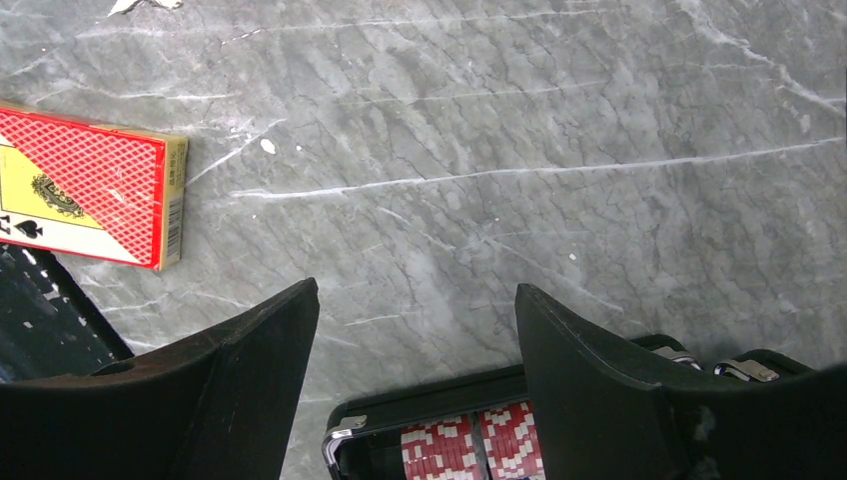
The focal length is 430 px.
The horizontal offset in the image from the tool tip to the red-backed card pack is 157 millimeters left.
